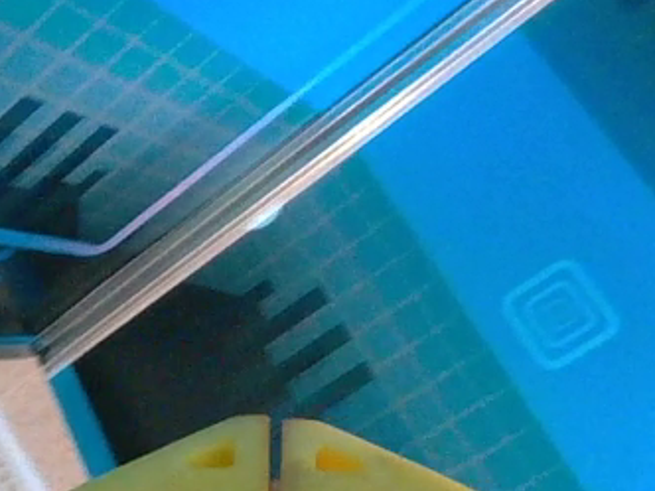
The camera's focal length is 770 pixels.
Depth of point (632, 273) from the viewer (centimeters)? Just the number.
Answer: 67
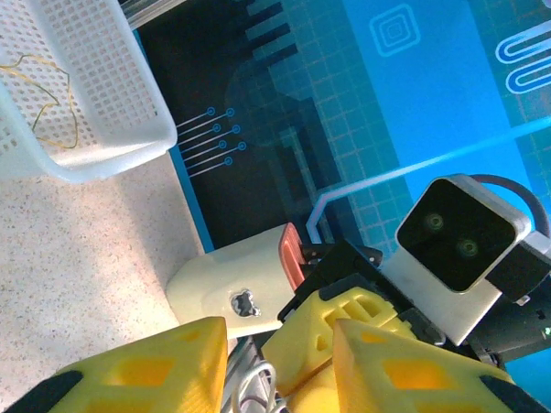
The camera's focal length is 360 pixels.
Depth of point (167, 350) from the viewer (centimeters)? Just the number.
Answer: 7
